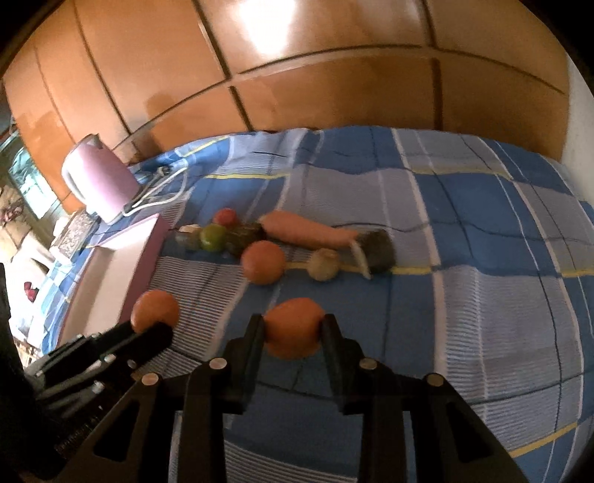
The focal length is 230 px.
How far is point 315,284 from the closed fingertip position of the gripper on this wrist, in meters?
0.064

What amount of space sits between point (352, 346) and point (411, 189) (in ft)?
0.666

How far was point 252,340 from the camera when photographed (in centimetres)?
9.2

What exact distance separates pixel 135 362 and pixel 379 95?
479 mm

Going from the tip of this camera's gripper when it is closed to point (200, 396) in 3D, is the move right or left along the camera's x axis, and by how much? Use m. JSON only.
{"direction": "left", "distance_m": 0.030}

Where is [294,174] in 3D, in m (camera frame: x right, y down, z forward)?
(0.003, -0.111, 0.287)

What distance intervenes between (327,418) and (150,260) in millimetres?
268

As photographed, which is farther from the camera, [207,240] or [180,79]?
[180,79]

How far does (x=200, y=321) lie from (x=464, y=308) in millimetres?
219

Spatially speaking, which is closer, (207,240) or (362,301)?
(362,301)

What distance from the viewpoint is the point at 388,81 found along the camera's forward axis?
283 millimetres

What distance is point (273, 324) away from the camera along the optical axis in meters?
0.115

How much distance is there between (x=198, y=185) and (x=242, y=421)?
13.59 inches

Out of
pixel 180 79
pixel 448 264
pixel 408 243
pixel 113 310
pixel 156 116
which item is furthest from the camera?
pixel 156 116

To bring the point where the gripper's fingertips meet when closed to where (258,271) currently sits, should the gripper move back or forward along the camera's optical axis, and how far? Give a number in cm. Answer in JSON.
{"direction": "forward", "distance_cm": 5.8}

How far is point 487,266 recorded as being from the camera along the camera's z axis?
0.468 feet

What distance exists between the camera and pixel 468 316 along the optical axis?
12.3cm

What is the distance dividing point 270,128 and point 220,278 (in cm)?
35.3

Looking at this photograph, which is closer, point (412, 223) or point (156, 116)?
point (412, 223)

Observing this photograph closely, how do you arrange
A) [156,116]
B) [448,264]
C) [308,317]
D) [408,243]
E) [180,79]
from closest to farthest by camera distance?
[308,317], [448,264], [408,243], [180,79], [156,116]

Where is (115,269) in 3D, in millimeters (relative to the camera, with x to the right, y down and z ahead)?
(-290, 17, 292)

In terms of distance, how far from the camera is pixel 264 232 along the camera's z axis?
0.745 ft

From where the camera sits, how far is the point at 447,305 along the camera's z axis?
13.4cm

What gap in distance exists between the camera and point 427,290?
15.0cm

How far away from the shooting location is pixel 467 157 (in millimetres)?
236

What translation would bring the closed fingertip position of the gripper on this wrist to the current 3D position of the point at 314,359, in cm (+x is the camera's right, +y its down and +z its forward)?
(1.4, 3.3, 1.7)

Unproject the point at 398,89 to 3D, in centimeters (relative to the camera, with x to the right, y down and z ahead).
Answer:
(18.9, -30.2, 28.8)
